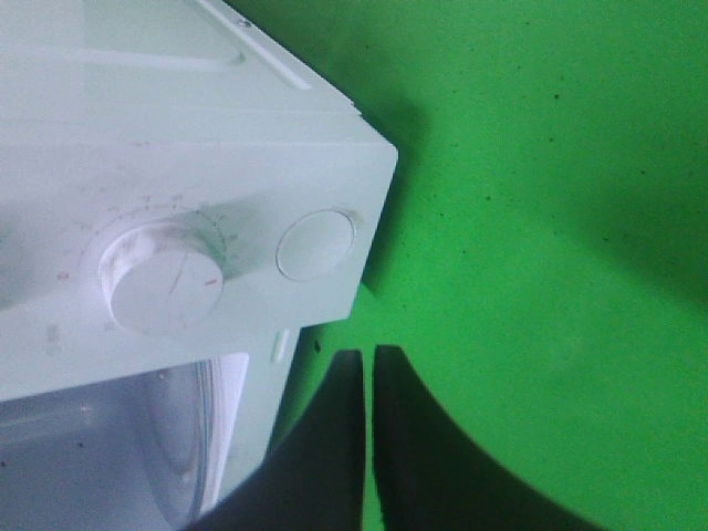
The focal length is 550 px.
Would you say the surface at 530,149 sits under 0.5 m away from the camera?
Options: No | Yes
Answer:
Yes
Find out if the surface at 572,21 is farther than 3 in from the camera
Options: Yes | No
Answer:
Yes
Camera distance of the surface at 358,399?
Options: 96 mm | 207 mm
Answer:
96 mm
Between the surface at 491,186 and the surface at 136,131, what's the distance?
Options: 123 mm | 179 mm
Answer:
123 mm
